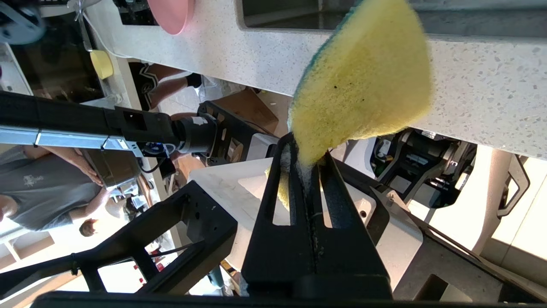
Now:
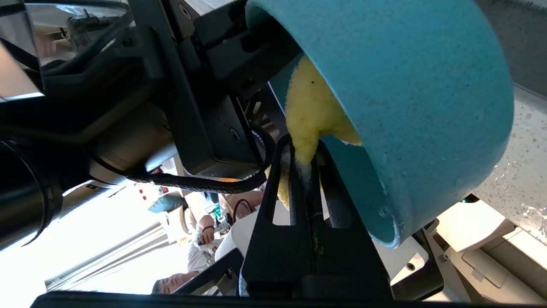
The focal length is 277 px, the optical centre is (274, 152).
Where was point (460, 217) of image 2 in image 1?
[449, 223]
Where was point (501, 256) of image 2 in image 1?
[515, 265]
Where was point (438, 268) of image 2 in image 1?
[383, 207]
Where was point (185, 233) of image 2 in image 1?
out of view
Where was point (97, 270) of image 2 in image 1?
out of view
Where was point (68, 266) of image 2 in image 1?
out of view
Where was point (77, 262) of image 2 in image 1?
out of view
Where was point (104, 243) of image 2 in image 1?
out of view
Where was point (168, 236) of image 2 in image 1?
out of view
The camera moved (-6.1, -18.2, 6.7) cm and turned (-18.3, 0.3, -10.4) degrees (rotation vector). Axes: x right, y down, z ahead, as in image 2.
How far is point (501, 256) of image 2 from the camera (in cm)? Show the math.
In image 1: (515, 265)
Lens distortion: small
Corrected for the turn = (515, 265) rotated by (18.3, -0.3, 10.4) degrees = (476, 208)
Disparity in y = 208 - 256 = -48 px
Pixels from centre = 208 - 152 = 56 px
Depth = (focal length × move down - pixels from centre × move ahead) / disparity = (277 × (-18.2) - 56 × 6.7) / (-48) = (-5041.4 - 375.2) / (-48) = -5416.6 / (-48) = 112.8 cm
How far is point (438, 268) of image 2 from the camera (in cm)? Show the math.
In image 1: (383, 207)
Lens distortion: small
Corrected for the turn = (383, 207) rotated by (18.3, -0.3, 10.4) degrees = (375, 136)
Disparity in y = 136 - 268 = -132 px
Pixels from centre = 136 - 152 = -16 px
Depth = (focal length × move down - pixels from centre × move ahead) / disparity = (277 × (-18.2) - (-16) × 6.7) / (-132) = (-5041.4 - (-107.2)) / (-132) = -4934.2 / (-132) = 37.4 cm
